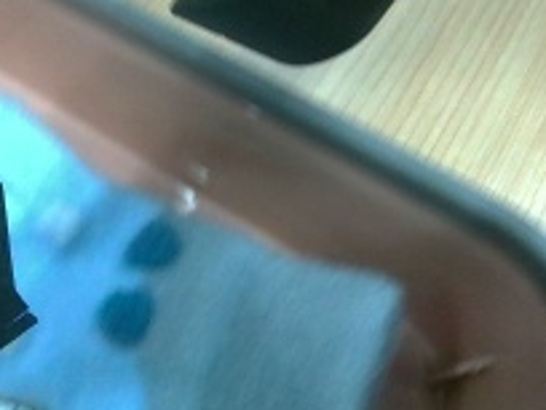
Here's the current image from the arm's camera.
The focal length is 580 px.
less depth (pixel x=319, y=170 vs pixel x=467, y=28):
Pixel x=319, y=170.
depth to pixel x=354, y=357:
0.132 m.
pixel x=212, y=71 depth (from camera):
0.139 m.
camera depth of pixel x=38, y=9:
0.164 m.
estimated depth of pixel x=92, y=347:
0.134 m.
point-to-point distance pixel x=92, y=347–pixel x=354, y=357:
0.060 m.
